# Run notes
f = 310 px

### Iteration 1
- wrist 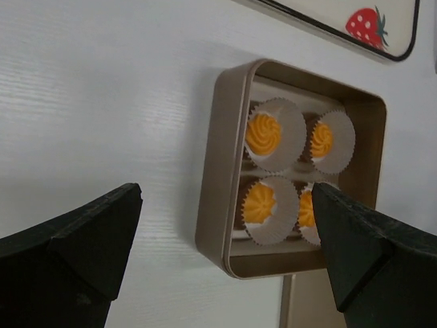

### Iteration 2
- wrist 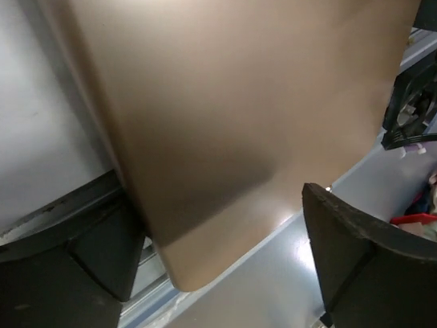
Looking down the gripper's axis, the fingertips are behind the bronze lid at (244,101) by 9 millimeters.
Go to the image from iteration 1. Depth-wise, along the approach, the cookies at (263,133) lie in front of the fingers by 129 millimeters.
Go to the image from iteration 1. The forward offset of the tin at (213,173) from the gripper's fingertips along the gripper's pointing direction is 78 millimeters.
